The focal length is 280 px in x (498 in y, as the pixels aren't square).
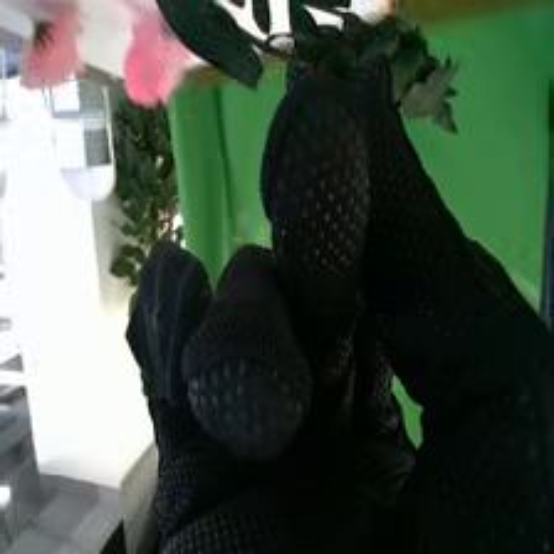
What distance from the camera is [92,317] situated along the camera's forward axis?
2.607m

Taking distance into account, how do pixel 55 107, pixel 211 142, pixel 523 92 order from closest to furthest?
1. pixel 523 92
2. pixel 211 142
3. pixel 55 107

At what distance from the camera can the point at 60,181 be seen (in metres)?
2.485

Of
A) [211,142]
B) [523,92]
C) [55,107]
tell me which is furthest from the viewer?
[55,107]

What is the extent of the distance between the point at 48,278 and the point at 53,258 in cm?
12.9

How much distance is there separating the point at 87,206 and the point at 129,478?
156.4 centimetres

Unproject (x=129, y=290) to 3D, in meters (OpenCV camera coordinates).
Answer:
(-1.542, 0.091, 2.864)

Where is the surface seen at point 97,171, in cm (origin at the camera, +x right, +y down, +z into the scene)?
(-159.2, -50.7, 242.7)

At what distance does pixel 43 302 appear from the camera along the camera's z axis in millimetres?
2651

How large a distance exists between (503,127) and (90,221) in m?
2.920

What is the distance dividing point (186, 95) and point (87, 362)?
2.197m

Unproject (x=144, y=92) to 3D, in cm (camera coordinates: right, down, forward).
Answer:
(-10.5, -8.0, 21.5)

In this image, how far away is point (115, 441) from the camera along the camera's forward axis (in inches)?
106.65

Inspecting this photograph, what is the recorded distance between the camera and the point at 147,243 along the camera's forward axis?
281.4cm

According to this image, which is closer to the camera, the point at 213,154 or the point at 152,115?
the point at 213,154

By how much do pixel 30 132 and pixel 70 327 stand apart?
103.9 centimetres

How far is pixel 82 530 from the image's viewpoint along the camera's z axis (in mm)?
2568

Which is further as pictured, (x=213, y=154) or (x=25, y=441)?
(x=25, y=441)

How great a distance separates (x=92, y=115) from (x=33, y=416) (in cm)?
186.8

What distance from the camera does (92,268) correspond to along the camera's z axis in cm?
255.3

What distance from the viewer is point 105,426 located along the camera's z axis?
106.76 inches

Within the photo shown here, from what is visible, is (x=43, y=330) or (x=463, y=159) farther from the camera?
(x=43, y=330)

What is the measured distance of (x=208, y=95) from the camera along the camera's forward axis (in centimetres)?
131.2
